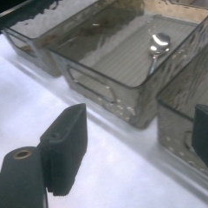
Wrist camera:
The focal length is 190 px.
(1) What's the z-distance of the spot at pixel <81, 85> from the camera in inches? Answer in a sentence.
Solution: It's about 10.3 inches away.
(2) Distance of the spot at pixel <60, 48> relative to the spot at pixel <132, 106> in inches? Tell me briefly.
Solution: approx 5.5 inches
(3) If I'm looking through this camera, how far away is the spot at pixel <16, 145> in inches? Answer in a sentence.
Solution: That's 10.3 inches.
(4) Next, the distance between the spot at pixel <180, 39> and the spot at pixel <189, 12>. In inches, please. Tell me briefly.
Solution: 2.6 inches
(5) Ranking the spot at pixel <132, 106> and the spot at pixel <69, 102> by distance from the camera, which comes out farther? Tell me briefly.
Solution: The spot at pixel <69, 102>, I'd say.
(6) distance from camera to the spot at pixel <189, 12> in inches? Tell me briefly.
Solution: Around 13.6 inches.
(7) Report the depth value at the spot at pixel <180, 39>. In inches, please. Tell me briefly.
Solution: Close to 13.0 inches.
